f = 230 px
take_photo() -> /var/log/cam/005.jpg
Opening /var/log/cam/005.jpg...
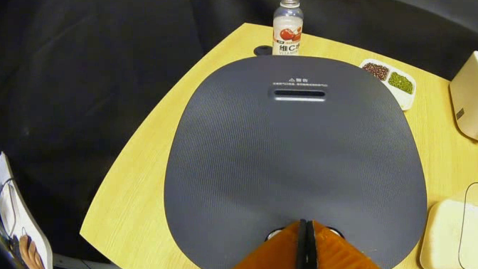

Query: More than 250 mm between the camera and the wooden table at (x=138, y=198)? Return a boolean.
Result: True
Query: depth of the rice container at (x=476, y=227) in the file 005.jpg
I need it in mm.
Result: Roughly 174 mm.
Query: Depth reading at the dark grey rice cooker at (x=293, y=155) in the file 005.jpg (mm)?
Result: Roughly 159 mm.
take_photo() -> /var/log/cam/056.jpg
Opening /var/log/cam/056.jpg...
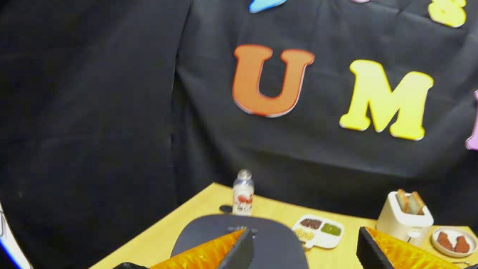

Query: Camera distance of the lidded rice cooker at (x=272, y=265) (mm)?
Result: Roughly 280 mm.
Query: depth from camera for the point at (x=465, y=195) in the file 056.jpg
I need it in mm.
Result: Roughly 529 mm.
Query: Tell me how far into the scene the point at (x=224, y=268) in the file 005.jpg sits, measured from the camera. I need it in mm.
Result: Roughly 127 mm.
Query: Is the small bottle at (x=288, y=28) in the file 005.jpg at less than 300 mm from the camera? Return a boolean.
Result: False
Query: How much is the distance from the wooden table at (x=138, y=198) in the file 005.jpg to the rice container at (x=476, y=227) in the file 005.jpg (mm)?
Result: Roughly 554 mm.
